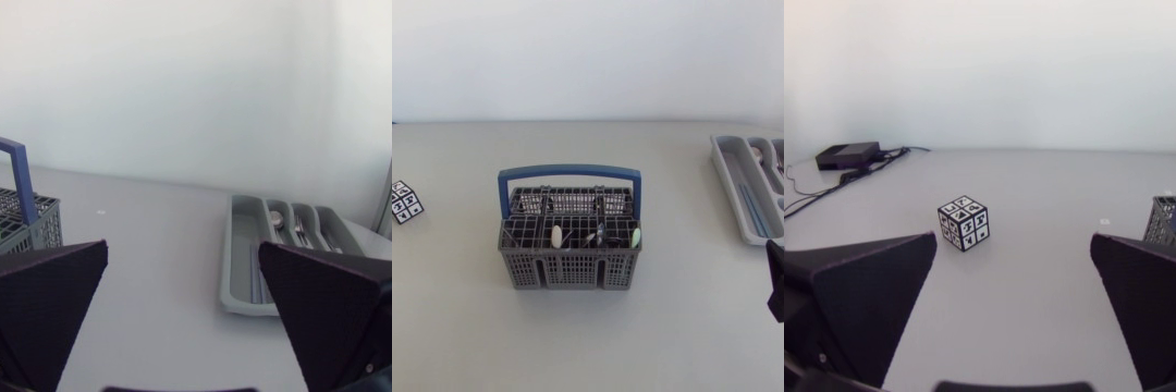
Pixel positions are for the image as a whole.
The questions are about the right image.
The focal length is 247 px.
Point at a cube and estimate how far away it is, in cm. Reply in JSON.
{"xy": [965, 222], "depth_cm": 37.3}
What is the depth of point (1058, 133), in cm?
77.7
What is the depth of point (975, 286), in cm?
32.6
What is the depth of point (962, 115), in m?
0.77
